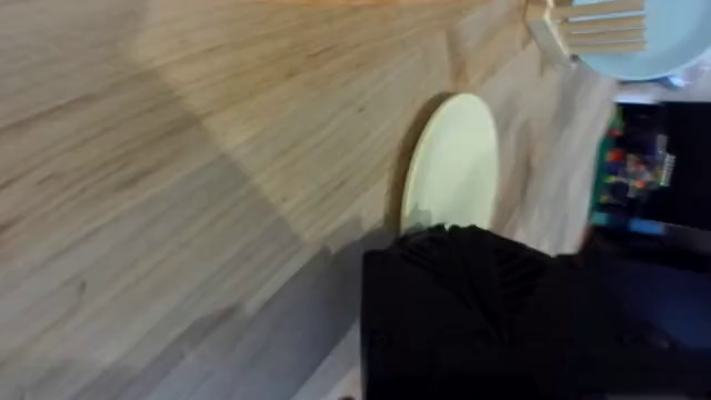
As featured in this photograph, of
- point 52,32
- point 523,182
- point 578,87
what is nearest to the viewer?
point 52,32

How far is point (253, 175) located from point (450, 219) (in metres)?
0.146

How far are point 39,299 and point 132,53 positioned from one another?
57 millimetres

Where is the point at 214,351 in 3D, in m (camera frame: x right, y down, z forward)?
(-0.042, 0.045, 0.124)

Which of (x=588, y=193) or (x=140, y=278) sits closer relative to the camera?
(x=140, y=278)

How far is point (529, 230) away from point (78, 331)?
1.358 ft

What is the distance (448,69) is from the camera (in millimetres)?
215

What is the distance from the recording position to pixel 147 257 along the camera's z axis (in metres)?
0.102

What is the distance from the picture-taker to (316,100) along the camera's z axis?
5.57 inches

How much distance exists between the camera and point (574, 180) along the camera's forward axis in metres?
0.591

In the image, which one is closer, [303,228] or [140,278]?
[140,278]

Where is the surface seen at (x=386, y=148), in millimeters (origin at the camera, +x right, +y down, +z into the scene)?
(15, -25, 181)

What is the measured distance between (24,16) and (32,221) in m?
0.040

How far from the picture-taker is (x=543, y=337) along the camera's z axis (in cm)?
12.6

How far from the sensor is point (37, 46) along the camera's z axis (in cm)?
7.9

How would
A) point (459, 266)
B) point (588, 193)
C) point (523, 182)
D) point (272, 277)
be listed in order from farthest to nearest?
point (588, 193) > point (523, 182) > point (459, 266) > point (272, 277)

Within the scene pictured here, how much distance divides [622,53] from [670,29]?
0.036m

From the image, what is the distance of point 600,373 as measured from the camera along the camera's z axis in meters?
0.104

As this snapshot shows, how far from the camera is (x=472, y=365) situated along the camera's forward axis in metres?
0.108

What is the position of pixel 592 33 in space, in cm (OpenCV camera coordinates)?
(18.8, -13.3, 31.6)

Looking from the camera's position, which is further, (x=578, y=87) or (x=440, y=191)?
(x=578, y=87)

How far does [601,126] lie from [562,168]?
279 millimetres

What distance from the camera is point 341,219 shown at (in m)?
0.164
